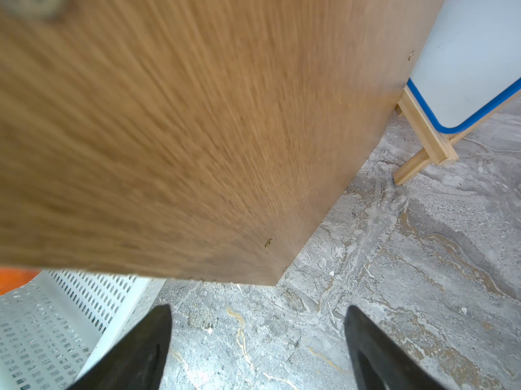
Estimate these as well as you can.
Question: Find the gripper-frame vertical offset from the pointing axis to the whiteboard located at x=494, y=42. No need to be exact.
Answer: Up 11 cm.

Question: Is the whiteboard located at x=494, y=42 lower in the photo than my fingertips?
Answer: No.

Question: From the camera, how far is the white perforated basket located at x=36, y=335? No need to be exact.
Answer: About 32 cm.

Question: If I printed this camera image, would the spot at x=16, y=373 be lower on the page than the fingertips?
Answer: Yes.

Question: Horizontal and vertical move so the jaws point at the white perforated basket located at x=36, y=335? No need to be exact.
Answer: Left 33 cm / down 23 cm.

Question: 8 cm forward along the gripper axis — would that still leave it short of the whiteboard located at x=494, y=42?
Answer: Yes.

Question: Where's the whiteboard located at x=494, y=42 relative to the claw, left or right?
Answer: Right.

